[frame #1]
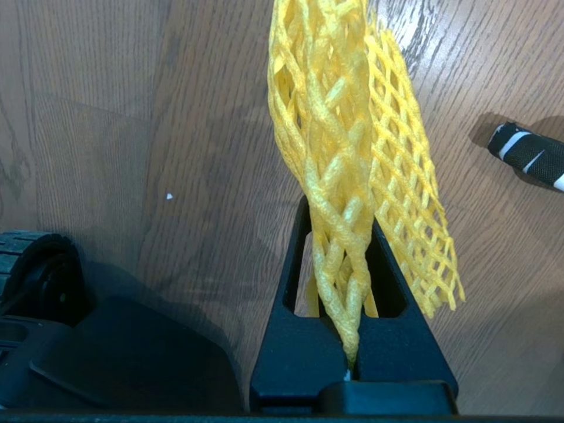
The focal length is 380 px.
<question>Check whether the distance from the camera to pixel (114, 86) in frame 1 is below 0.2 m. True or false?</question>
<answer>False</answer>
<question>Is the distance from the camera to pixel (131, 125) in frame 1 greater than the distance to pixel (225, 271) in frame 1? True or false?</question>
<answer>False</answer>
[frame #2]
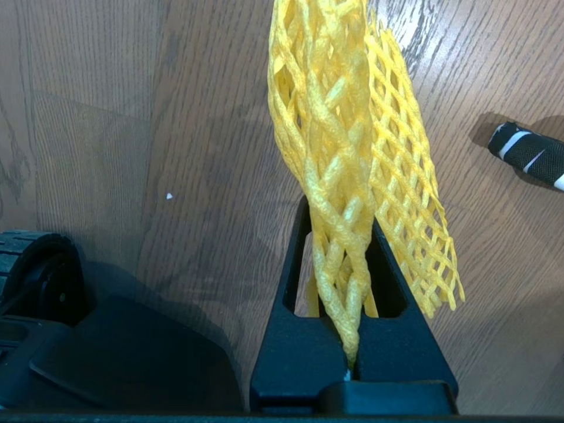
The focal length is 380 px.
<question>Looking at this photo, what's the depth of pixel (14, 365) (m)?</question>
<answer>0.311 m.</answer>
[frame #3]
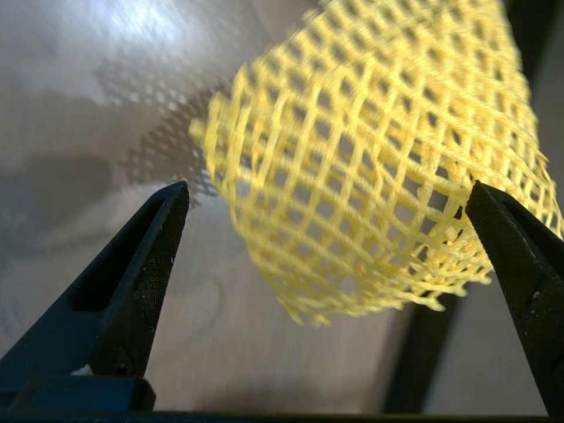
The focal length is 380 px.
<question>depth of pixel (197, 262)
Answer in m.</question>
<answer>Around 0.325 m.</answer>
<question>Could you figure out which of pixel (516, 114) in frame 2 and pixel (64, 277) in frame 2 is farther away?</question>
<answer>Pixel (64, 277) in frame 2 lies farther out.</answer>
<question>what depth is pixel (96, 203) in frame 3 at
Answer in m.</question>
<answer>Estimated at 0.279 m.</answer>
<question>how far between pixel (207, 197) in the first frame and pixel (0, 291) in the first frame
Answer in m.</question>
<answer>Straight line: 0.225 m.</answer>
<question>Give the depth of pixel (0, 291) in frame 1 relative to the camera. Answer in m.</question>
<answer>Roughly 0.387 m.</answer>
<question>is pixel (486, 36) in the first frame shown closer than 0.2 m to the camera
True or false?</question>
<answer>False</answer>
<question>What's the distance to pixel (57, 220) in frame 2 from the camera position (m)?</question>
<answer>Around 0.488 m.</answer>
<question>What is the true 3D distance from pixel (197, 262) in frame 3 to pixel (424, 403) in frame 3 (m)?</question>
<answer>It comes to 0.325 m.</answer>
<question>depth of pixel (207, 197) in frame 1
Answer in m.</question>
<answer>Depth: 0.452 m.</answer>
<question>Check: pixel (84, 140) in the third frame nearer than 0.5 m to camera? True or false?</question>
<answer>True</answer>
